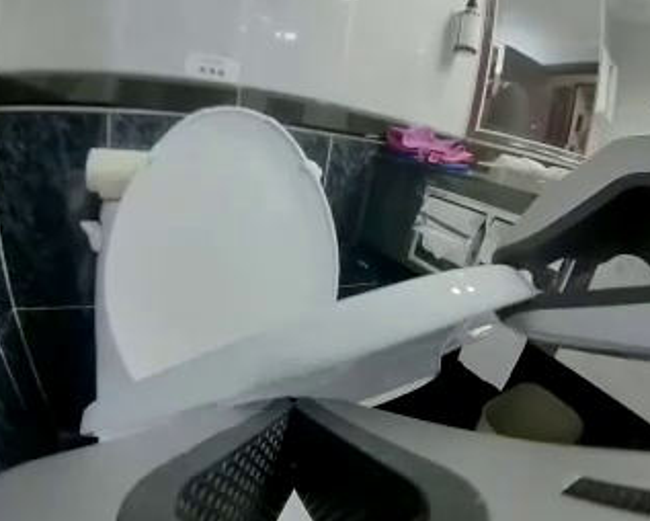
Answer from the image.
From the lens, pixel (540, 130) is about 82.5 centimeters away.
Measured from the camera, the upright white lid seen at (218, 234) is 41.7 centimeters away.
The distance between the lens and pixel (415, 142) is 69.2 centimeters.
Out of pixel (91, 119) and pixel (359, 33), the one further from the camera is pixel (359, 33).
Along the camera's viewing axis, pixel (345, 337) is 8.9 centimeters out.
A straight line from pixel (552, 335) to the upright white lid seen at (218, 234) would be 39.5 centimeters long.
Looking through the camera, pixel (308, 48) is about 56.1 centimeters away.
